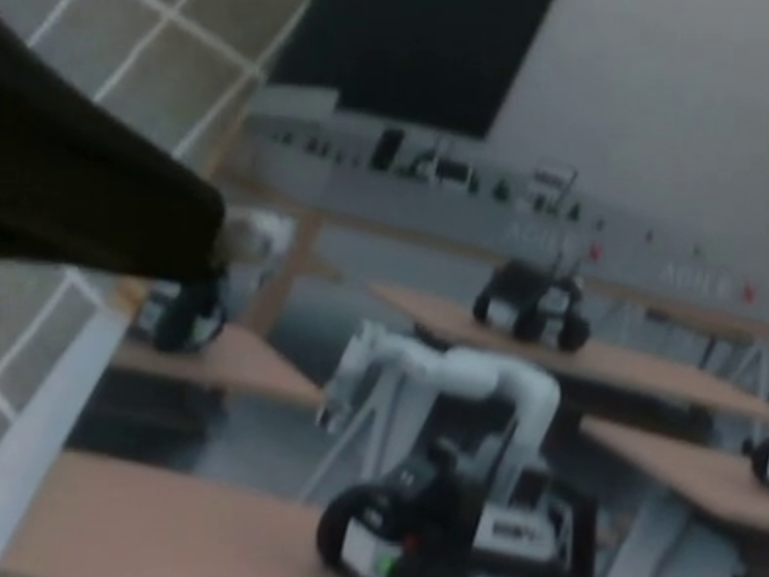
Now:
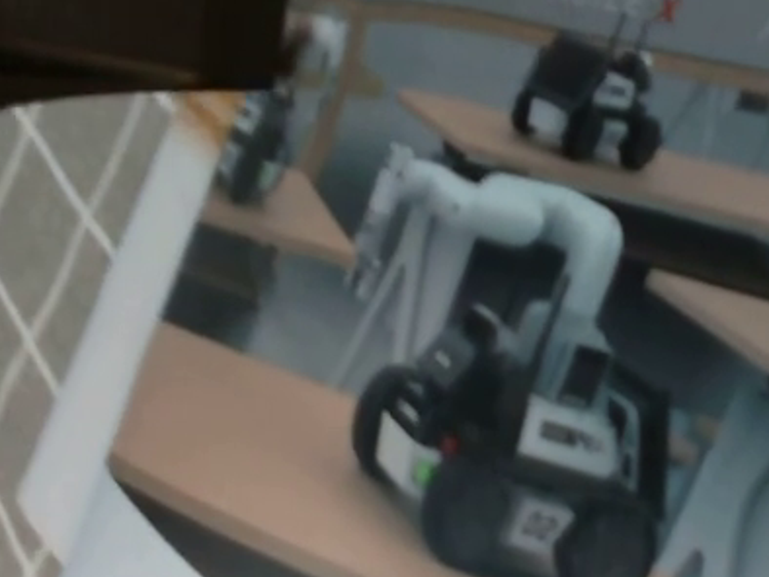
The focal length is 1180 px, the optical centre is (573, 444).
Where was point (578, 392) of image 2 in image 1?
[524, 500]
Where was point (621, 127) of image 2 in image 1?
[559, 324]
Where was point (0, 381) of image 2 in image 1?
out of view
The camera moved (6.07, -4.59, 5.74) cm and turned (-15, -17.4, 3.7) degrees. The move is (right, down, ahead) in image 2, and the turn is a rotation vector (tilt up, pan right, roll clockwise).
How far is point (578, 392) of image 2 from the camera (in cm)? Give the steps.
Same point in image 1: (524, 500)
Lens distortion: small
Corrected for the turn = (524, 500) rotated by (15, 17.4, -3.7) degrees = (888, 172)
Parallax in x = 888 − 578 = 310 px
Pixels from centre = 888 − 573 = 315 px
Depth = (focal length × move right − pixels from centre × move ahead) ÷ parallax = (1180 × 6.07 − 315 × 5.74) ÷ 310 = (7162.6 − 1808.1) ÷ 310 = 5354.5 ÷ 310 = 17.3 cm
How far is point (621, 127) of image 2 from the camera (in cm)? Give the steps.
Same point in image 1: (559, 324)
Lens distortion: small
Corrected for the turn = (559, 324) rotated by (15, 17.4, -3.7) degrees = (921, -31)
Parallax in x = 921 − 621 = 300 px
Pixels from centre = 921 − 573 = 348 px
Depth = (focal length × move right − pixels from centre × move ahead) ÷ parallax = (1180 × 6.07 − 348 × 5.74) ÷ 300 = (7162.6 − 1997.52) ÷ 300 = 5165.08 ÷ 300 = 17.2 cm
